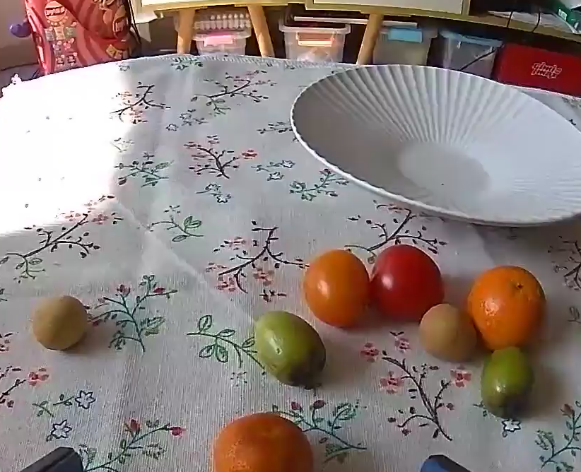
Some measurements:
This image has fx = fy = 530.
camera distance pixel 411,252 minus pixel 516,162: -10.0 centimeters
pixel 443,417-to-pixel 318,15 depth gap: 103.2 centimeters
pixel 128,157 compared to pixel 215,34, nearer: Pixel 128,157
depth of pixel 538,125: 36.8 centimeters
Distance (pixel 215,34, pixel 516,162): 106.2 centimeters
